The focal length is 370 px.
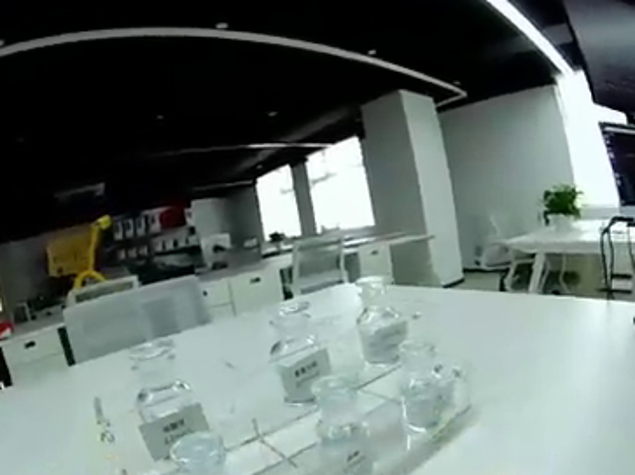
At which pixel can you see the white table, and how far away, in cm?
(595, 414), 27.0 cm

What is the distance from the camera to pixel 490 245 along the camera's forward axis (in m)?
2.904

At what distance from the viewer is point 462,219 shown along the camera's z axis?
491.3 cm

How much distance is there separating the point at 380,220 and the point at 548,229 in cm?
234.3

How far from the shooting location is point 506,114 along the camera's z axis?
4.307 meters

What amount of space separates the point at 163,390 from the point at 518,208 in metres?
4.931

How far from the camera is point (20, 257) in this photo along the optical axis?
3904mm

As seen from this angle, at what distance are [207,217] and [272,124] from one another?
174.5cm

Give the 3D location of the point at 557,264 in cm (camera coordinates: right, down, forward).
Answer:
(154.4, 9.5, 203.0)

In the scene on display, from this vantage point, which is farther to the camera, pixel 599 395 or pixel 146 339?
pixel 146 339

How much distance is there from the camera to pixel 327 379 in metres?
0.279

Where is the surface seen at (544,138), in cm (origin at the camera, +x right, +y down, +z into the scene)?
(284.5, -140.7, 396.8)

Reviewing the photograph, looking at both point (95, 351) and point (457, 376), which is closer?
point (457, 376)

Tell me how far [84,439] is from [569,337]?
76.0cm

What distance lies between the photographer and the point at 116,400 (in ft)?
1.720

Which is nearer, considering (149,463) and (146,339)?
(149,463)

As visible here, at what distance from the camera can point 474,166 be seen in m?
4.726

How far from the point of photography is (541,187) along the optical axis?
406.6cm
